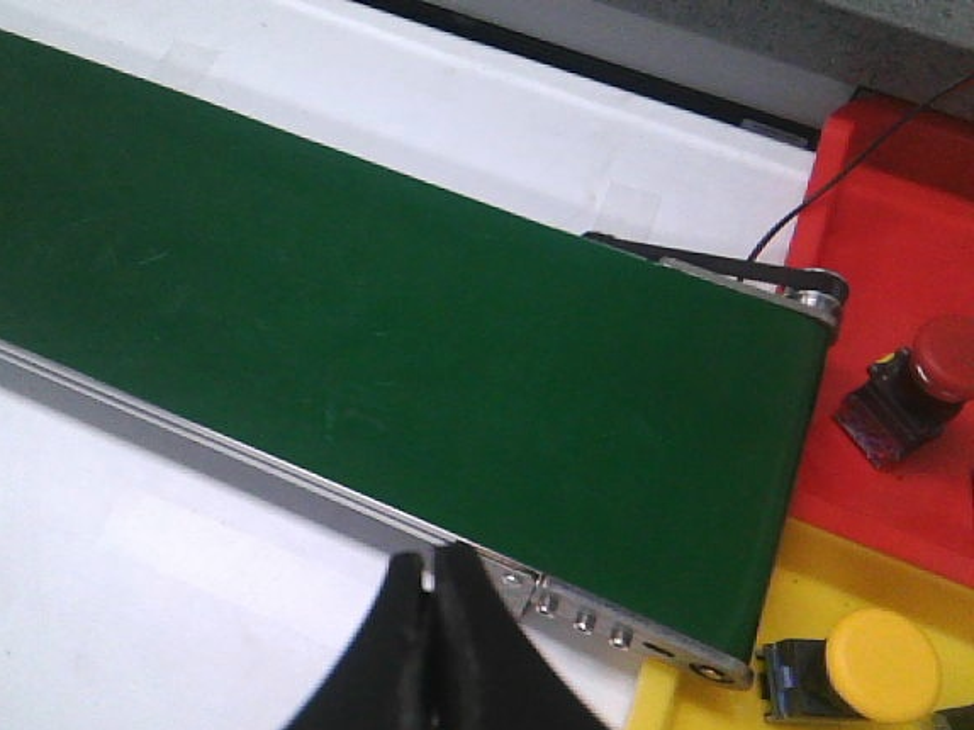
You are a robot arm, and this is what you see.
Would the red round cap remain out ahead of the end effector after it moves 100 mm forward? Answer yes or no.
yes
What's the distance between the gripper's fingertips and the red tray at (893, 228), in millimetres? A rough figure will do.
436 mm
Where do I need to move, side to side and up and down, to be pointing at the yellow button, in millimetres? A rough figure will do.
150 mm right, 112 mm down
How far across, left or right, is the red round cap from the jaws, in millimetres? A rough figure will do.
203 mm right
